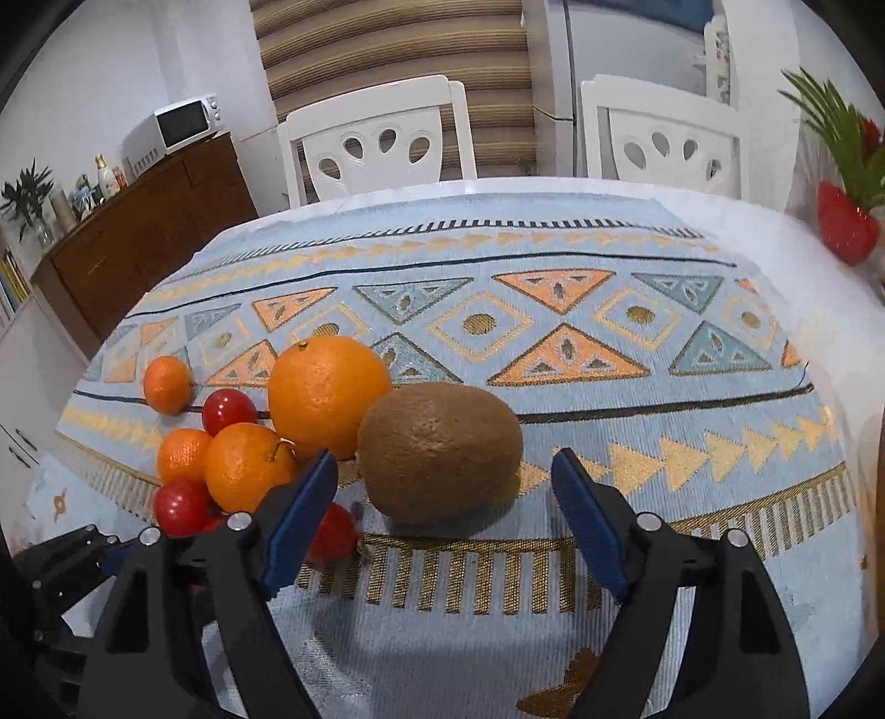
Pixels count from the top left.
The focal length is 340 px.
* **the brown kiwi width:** 5.6 centimeters
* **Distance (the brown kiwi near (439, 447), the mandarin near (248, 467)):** 7.9 centimeters
